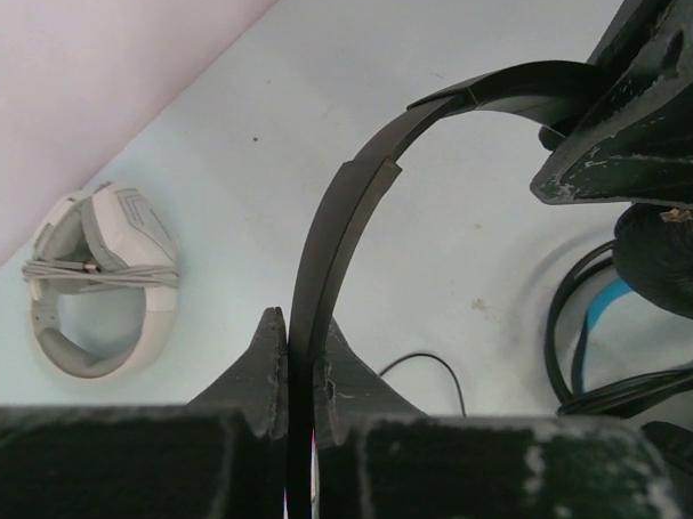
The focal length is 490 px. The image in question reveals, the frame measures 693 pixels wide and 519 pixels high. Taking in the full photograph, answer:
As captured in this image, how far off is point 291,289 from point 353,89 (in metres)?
0.224

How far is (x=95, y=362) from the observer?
0.498 metres

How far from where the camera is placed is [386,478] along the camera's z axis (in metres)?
0.033

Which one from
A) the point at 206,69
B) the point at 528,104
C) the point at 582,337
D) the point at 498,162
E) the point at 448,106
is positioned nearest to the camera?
the point at 448,106

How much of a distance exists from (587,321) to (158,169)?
48.2 cm

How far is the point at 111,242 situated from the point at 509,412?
1.259ft

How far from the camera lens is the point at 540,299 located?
415mm

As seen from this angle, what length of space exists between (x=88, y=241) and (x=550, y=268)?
16.63 inches

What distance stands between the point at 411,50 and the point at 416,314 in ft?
0.910

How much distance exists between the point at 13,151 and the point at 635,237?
61.1 centimetres

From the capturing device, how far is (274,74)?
22.21 inches

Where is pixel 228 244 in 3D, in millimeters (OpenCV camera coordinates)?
(-127, -16, 520)

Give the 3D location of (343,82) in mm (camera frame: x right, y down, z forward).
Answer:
(-5, -192, 533)

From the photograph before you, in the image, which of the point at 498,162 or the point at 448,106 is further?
the point at 498,162

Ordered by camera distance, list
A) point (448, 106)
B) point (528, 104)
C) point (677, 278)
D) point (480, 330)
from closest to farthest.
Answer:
point (448, 106) < point (528, 104) < point (677, 278) < point (480, 330)

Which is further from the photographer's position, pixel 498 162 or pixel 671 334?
pixel 498 162

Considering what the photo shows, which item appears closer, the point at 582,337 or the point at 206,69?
the point at 582,337

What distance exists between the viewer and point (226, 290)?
506mm

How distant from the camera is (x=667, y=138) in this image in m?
0.121

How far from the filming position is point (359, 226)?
0.105m

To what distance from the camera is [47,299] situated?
51.3cm

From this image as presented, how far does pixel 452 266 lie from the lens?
0.444m

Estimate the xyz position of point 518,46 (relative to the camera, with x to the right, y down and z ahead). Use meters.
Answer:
(0.165, -0.205, 0.482)
